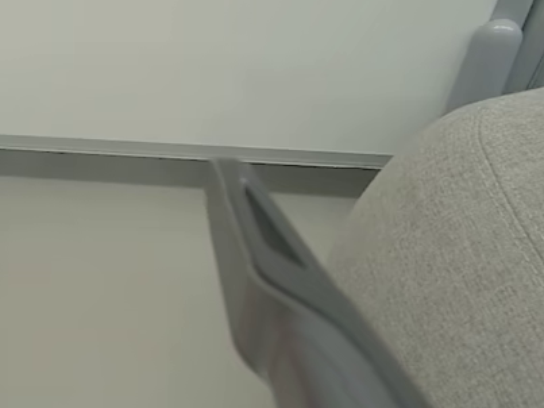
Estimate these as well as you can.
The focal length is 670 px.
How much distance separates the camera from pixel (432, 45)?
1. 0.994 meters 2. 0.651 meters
2
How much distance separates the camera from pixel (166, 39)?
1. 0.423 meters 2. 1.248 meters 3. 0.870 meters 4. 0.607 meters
4
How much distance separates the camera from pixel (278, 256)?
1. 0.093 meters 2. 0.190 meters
1
